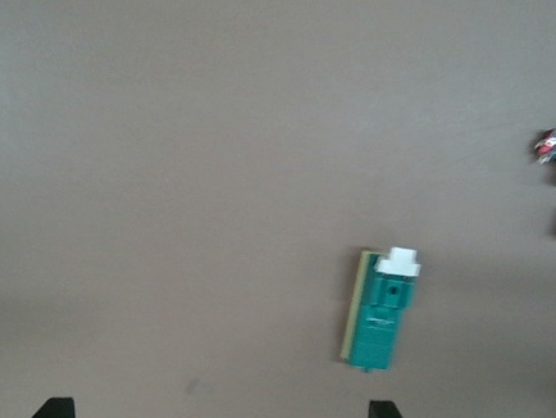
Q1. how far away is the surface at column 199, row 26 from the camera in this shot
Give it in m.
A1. Maybe 0.487 meters.

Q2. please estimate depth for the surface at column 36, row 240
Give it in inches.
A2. Roughly 18.8 inches from the viewpoint.

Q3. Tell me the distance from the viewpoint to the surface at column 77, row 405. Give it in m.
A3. 0.498 meters, roughly.

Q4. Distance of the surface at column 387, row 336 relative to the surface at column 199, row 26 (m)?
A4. My estimate is 0.364 meters.

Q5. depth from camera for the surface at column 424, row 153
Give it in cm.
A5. Depth: 53.6 centimeters.

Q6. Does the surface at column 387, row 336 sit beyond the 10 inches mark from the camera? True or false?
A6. True

